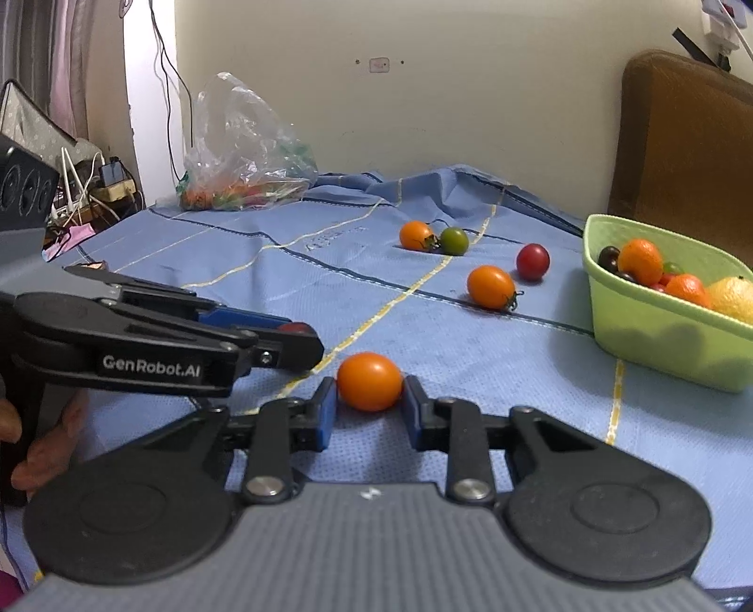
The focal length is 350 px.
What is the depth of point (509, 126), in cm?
39.9
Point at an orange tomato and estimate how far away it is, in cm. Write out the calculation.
Location: (369, 382)
Edge pixels: (365, 411), (373, 352)
Apparent size = √((373 - 365)² + (411 - 352)²) = 60 px
Real size ≈ 2.5 cm
Depth = focal length × real size / apparent size = 350 × 2.5 / 60 = 14.6 cm
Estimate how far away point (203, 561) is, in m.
0.04
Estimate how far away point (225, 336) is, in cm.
12.8
